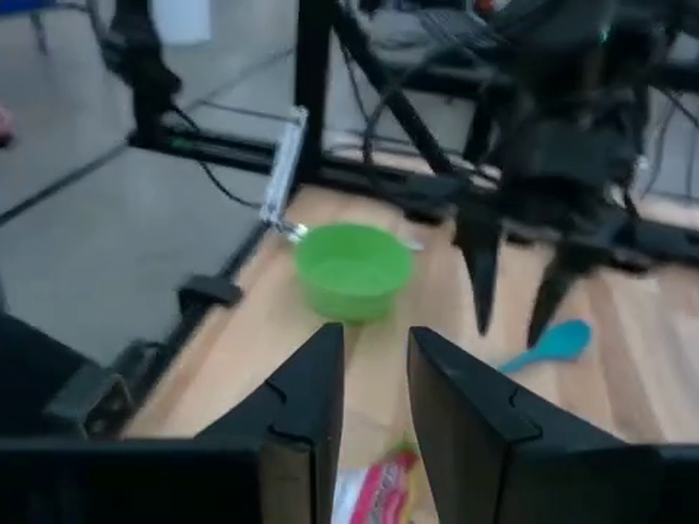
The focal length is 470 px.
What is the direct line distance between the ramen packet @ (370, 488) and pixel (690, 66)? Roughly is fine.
113cm.
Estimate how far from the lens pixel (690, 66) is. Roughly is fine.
98cm.
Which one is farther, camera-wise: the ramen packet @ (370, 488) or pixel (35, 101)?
Pixel (35, 101).
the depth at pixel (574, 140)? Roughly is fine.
28cm.
